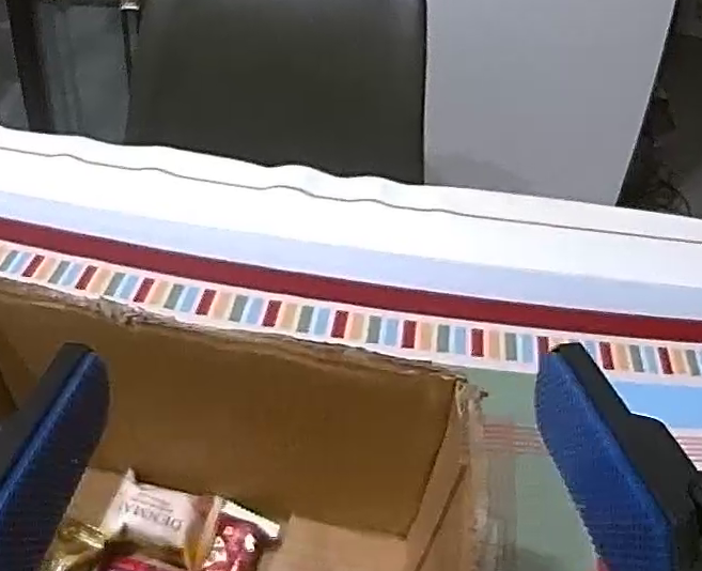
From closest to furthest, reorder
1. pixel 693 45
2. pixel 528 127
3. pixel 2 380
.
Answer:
pixel 2 380 → pixel 528 127 → pixel 693 45

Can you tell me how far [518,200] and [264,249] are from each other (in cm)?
24.0

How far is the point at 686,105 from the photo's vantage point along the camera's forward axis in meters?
2.361

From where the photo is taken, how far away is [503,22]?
116.7 centimetres

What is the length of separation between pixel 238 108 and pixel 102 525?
60.3 centimetres

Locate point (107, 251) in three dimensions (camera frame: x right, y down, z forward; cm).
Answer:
(-19.5, -2.3, 50.5)

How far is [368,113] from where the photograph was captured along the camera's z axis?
783 mm

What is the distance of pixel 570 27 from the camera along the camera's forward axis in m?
1.151

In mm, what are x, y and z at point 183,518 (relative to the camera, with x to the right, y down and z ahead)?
(-83, 122, 317)

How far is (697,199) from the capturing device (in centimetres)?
188.3

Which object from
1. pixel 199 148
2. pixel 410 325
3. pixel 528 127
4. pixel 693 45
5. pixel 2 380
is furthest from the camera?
pixel 693 45

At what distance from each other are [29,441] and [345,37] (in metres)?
0.744

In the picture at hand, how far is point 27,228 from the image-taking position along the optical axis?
51.5 cm

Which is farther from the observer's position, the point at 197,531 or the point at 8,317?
the point at 197,531

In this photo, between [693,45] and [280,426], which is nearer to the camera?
[280,426]

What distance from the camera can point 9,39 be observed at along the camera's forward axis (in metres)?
1.535

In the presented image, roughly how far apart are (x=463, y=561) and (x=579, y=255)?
15.39 inches

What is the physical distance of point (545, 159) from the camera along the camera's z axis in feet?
4.459

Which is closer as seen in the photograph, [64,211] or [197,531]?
[197,531]

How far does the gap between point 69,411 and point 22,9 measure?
1.687 m

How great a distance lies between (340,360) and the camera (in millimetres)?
258

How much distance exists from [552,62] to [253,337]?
113.7 centimetres

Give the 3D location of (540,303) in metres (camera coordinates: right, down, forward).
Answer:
(0.146, 0.017, 0.497)
